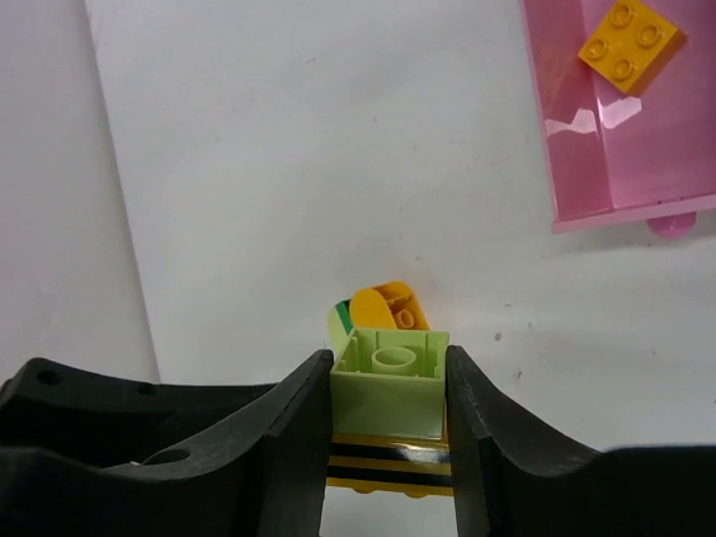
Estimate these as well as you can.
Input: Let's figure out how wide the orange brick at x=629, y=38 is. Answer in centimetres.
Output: It measures about 4 centimetres.
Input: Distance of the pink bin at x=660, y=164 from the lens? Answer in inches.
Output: About 10 inches from the camera.
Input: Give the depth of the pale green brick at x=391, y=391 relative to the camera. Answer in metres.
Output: About 0.14 metres from the camera.
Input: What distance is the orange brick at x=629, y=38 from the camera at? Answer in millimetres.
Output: It's 223 millimetres away.
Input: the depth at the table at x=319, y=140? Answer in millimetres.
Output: The depth is 394 millimetres.
